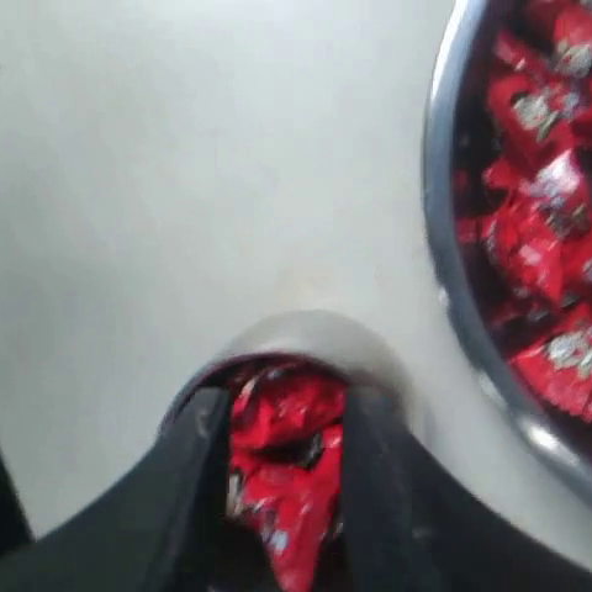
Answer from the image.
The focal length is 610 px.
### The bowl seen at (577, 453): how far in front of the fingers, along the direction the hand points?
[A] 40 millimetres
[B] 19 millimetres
A

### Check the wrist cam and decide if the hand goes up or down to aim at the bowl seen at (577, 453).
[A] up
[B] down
B

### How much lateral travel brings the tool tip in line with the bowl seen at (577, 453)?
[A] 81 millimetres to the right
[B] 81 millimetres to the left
A

